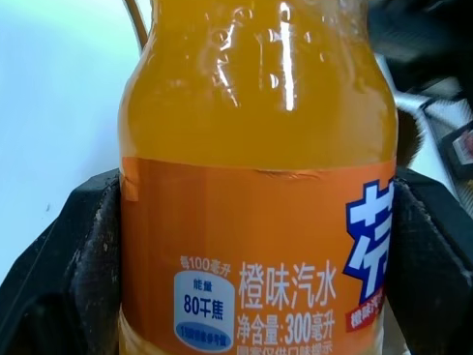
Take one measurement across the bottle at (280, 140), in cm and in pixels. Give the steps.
Actual span ≈ 5.4 cm
Edges: (119, 139), (395, 141)
Span in the image = √((395 − 119)² + (141 − 139)²) = 276 px
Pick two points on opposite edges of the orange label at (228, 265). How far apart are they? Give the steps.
Actual span ≈ 5.0 cm
Edges: (123, 264), (385, 267)
Span in the image = √((385 − 123)² + (267 − 264)²) = 262 px
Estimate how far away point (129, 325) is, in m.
0.076
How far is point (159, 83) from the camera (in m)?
0.072
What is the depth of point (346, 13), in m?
0.072
